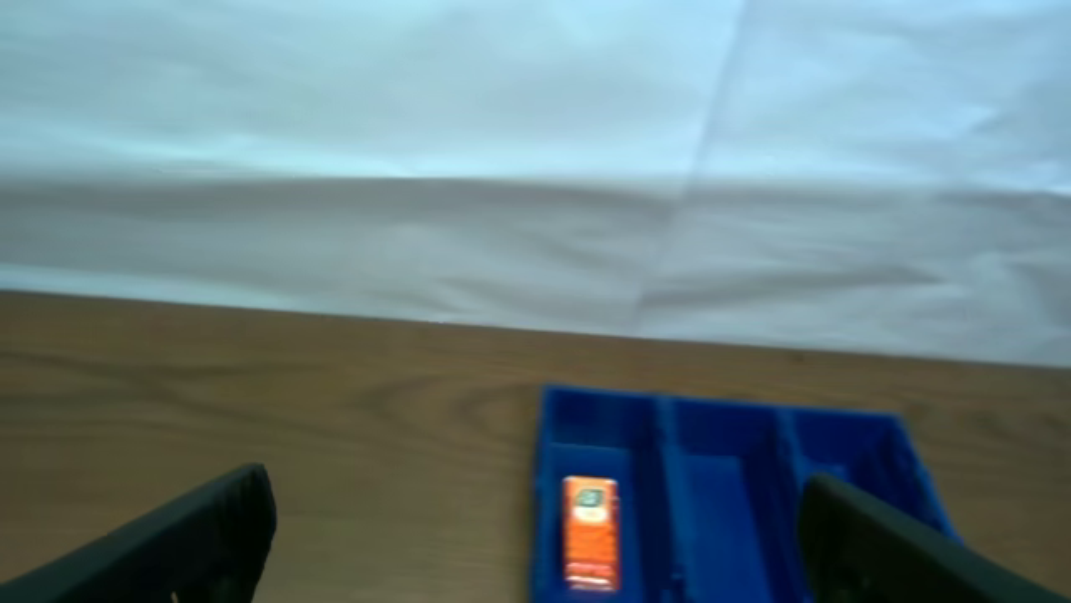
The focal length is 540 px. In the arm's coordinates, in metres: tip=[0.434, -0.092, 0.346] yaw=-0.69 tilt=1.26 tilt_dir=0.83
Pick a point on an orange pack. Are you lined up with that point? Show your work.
Orange pack: at (586, 531)
Going straight down, the gripper lands: below the picture
Error right in the picture ≈ 0.079 m
Error up in the picture ≈ 0.122 m
Picture right, in the arm's axes = (cos(yaw), sin(yaw)) = (cos(-0.69), sin(-0.69)) = (0.771, -0.637)
Picture up, in the arm's axes = (-sin(yaw), cos(yaw)) = (0.637, 0.771)
Move = error right × picture right + error up × picture up = 0.079 × (0.771, -0.637) + 0.122 × (0.637, 0.771) = (0.139, 0.044) m
Goal = tip + move = (0.434, -0.092) + (0.139, 0.044) = (0.573, -0.048) m
Length of the move = √(0.139² + 0.044²) = 0.146 m
Lined up (within 0.02 m)? 0.146 ≥ 0.02, so no
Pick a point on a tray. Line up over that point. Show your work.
Tray: at (737, 488)
Going straight down, the gripper lands: below the picture
Error right in the picture ≈ 0.224 m
Error up in the picture ≈ 0.190 m
Picture right, in the arm's axes = (cos(yaw), sin(yaw)) = (cos(-0.69), sin(-0.69)) = (0.771, -0.637)
Picture up, in the arm's axes = (-sin(yaw), cos(yaw)) = (0.637, 0.771)
Move = error right × picture right + error up × picture up = 0.224 × (0.771, -0.637) + 0.190 × (0.637, 0.771) = (0.294, 0.004) m
Goal = tip + move = (0.434, -0.092) + (0.294, 0.004) = (0.728, -0.088) m
Length of the move = √(0.294² + 0.004²) = 0.294 m
Lined up already (within 0.02 m)? 0.294 ≥ 0.02, so no
